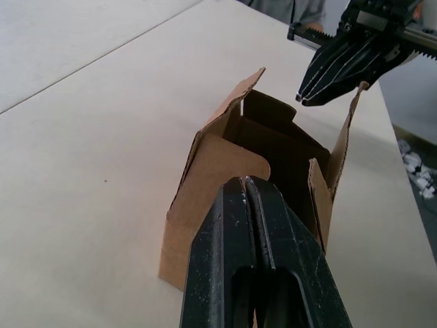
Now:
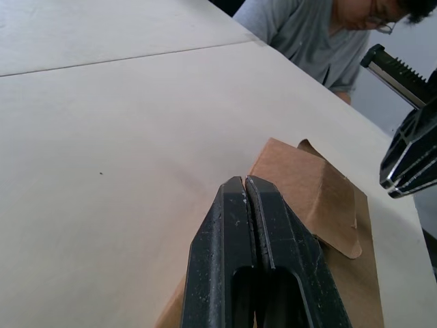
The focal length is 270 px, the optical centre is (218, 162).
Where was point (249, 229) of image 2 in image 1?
on the gripper
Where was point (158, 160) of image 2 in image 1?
[150, 155]
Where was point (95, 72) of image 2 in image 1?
[70, 86]
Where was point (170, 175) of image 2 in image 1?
[164, 164]
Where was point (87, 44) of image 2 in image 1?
[51, 59]
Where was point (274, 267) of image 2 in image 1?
on the gripper
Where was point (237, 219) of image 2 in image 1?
on the gripper
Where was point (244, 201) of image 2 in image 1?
on the gripper
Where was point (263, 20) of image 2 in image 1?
out of view
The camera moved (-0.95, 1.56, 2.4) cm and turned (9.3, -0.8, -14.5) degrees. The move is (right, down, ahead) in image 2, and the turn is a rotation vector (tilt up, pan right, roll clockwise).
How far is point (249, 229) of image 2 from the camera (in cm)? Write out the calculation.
Same point in image 1: it moves with the camera, so can't triangulate
Depth by eye ≈ 6.6 cm
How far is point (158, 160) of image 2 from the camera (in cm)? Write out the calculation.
Same point in image 1: (150, 155)
Lens distortion: small
Corrected for the turn = (150, 155) rotated by (-9.3, 0.8, 14.5) degrees = (152, 182)
Disparity in y = 182 - 160 = 22 px
Pixels from centre = 182 - 162 = 20 px
Depth = (focal length × move down - pixels from centre × move ahead) / disparity = (270 × 1.56 - 20 × 2.4) / 22 = (421.2 - 48) / 22 = 373.2 / 22 = 17.0 cm
